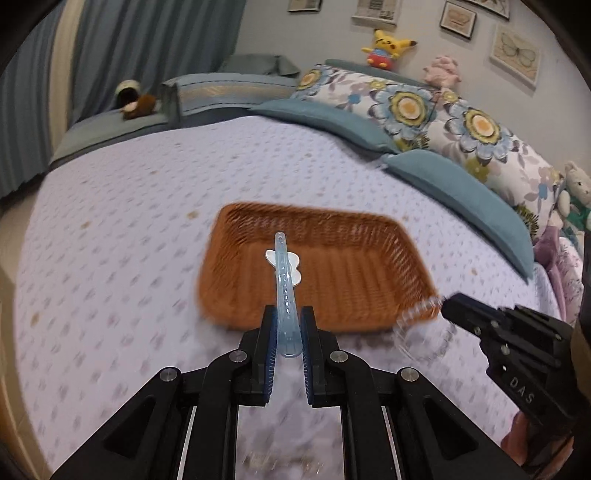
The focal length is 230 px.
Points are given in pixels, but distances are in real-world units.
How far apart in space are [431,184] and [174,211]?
27.05 inches

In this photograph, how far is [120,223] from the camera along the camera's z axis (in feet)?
1.051

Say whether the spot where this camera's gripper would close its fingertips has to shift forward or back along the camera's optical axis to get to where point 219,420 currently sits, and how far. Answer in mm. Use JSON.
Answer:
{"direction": "back", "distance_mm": 81}

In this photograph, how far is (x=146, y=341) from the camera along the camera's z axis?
203mm

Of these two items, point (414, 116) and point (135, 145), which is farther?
point (414, 116)

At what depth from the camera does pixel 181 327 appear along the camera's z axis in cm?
23.0

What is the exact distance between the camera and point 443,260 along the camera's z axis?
425mm

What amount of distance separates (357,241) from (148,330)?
32.9 centimetres

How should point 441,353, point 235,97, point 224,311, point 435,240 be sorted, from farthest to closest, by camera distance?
point 235,97, point 435,240, point 441,353, point 224,311

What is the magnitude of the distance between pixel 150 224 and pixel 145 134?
85.8cm

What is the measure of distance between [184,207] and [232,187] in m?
0.116

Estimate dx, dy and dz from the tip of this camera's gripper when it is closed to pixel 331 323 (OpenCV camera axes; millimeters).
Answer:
(40, 34, 81)

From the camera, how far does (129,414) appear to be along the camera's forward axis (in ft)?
0.141

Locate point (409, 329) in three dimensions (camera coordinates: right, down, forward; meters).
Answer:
(0.169, 0.109, 0.281)

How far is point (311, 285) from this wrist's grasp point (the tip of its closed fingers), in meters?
0.177

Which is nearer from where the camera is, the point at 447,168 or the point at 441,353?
the point at 441,353

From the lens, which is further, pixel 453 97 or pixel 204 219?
pixel 453 97

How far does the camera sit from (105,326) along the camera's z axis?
19.5cm

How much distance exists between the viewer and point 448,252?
1.459ft

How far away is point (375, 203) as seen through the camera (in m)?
0.537

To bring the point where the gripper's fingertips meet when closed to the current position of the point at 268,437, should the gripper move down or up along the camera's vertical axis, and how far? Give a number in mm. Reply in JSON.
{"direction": "down", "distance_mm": 141}

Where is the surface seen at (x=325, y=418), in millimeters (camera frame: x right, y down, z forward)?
(35, 171, 187)

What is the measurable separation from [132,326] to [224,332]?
11.3cm

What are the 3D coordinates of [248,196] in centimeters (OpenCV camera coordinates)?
(-8.4, -11.3, 44.3)

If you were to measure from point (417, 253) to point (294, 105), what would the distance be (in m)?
0.823

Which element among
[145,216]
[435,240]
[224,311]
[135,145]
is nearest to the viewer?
[224,311]

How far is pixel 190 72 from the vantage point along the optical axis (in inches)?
57.73
